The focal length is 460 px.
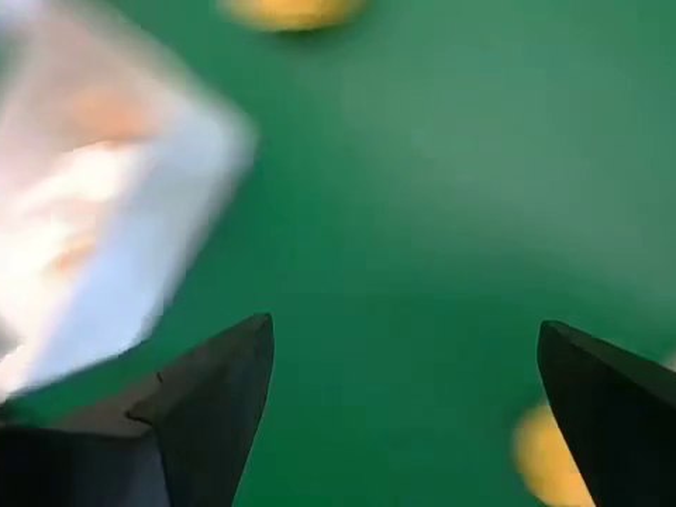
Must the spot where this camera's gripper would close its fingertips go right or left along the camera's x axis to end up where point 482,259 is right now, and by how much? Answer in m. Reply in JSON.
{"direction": "right", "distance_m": 0.058}

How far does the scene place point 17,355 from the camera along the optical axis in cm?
27.1

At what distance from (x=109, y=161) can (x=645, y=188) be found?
0.329 meters

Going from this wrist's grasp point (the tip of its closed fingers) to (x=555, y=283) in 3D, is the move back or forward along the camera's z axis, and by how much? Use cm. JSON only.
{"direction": "forward", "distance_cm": 11.4}

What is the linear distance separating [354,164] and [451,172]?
0.184 ft

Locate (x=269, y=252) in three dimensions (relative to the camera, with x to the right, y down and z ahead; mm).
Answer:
(-41, 0, 283)

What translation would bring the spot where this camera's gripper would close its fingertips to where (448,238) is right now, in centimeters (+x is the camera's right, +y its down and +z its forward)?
(4.2, -2.7, 13.4)

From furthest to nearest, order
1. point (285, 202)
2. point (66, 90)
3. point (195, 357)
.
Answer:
point (66, 90)
point (285, 202)
point (195, 357)

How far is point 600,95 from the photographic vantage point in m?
0.215

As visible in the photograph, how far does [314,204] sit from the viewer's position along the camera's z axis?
273 mm

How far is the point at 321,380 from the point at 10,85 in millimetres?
256

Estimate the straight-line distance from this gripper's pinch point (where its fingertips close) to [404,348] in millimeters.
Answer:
148

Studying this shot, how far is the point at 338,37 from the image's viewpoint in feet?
0.878

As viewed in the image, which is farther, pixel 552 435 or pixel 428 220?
pixel 428 220

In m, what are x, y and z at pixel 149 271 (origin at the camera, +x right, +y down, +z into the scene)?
(-0.107, 0.010, 0.269)

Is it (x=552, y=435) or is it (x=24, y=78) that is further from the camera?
(x=24, y=78)

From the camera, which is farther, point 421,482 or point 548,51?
point 421,482

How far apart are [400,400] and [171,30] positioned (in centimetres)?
28.2

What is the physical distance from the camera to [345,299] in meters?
0.264

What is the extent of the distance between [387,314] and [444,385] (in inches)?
1.90

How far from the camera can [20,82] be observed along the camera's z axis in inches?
11.23

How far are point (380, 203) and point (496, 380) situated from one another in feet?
0.372

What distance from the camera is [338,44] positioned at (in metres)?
0.268

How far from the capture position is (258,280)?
0.286 metres

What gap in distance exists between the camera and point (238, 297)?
0.291 meters

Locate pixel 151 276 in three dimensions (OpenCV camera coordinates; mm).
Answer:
(-108, 14, 274)

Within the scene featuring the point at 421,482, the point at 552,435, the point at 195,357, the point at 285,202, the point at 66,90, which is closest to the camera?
the point at 195,357
